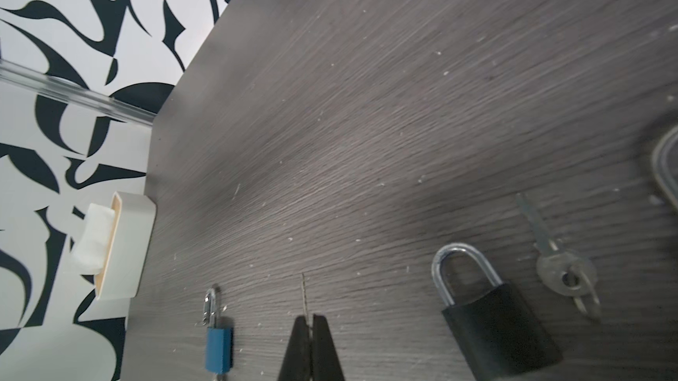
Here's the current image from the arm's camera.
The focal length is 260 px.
If a marble started at the lock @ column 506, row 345 and rolled straight toward the right edge of the photo, would it cross the photo's centre line?
Answer:
no
Suppose the image is a map with north at the top. Is the key @ column 566, row 271 north of the lock?
Answer:
yes
In pixel coordinates with the origin at the top-left and y increasing downward, which has the larger y value: the key @ column 566, row 271 or the blue padlock?
Answer:
the blue padlock
Could the gripper sweep through the whole left half of the photo and hit the lock?
Answer:
no
Does the blue padlock fail to be farther from the lens than the lock?
Answer:
no
Which direction should the key @ column 566, row 271 be nudged, right or left, to bring it sideways toward the blue padlock in the picture?
Answer:
left
